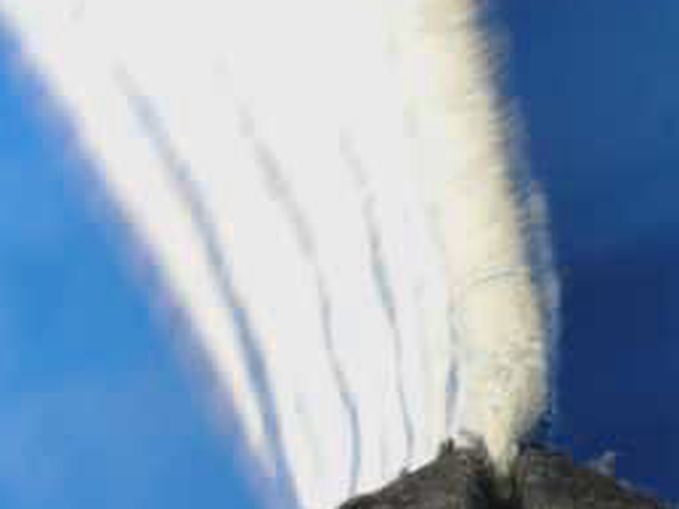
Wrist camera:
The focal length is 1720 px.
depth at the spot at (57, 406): 33.7 centimeters
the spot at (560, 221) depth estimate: 32.7 centimeters
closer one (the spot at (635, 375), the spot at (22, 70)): The spot at (635, 375)
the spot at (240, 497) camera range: 32.0 centimeters
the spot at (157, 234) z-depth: 34.1 centimeters
